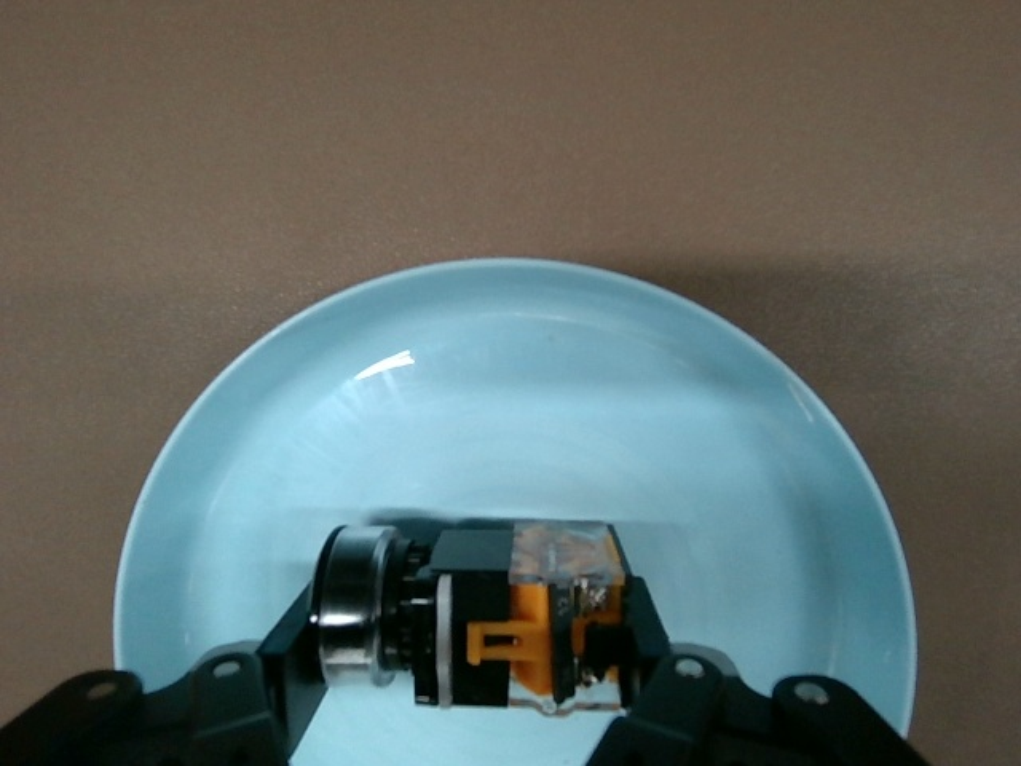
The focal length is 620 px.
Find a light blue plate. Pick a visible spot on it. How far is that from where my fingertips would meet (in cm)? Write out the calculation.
Where the fingertips would meet: at (476, 623), depth ≈ 16.4 cm
Light blue plate: at (469, 386), depth ≈ 14.6 cm
Ahead = object depth - fingertip depth = 14.6 - 16.4 = -1.8 cm
Right of the fingertips ≈ 0.0 cm
Down from the fingertips ≈ -6.3 cm
Total distance = sqrt(ahead^2 + right^2 + down^2) = sqrt((-1.8)^2 + 0.0^2 + (-6.3)^2) = 6.6 cm
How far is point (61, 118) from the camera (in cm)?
15.3
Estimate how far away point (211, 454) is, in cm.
14.6
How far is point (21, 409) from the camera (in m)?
0.16
